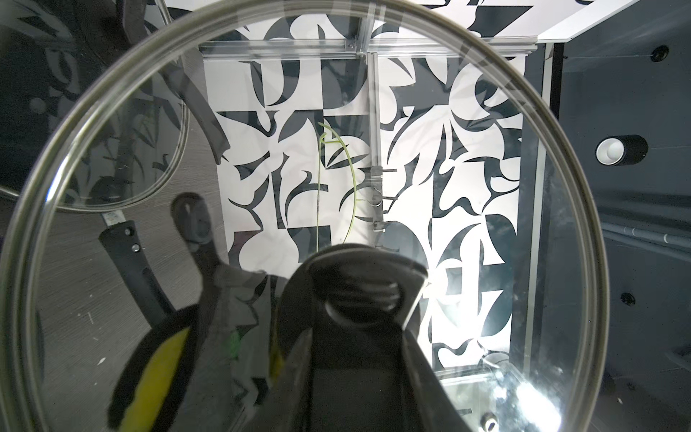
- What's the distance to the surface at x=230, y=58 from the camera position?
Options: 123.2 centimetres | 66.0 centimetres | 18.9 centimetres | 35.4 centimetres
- 66.0 centimetres
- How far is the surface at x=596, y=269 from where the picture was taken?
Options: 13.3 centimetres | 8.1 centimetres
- 13.3 centimetres
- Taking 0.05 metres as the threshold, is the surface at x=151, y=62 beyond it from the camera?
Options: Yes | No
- Yes
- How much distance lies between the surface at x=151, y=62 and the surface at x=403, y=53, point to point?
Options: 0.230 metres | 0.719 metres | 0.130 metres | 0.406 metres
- 0.719 metres
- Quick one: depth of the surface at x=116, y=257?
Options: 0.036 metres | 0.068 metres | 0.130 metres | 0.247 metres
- 0.247 metres
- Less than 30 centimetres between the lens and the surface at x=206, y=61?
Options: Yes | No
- No
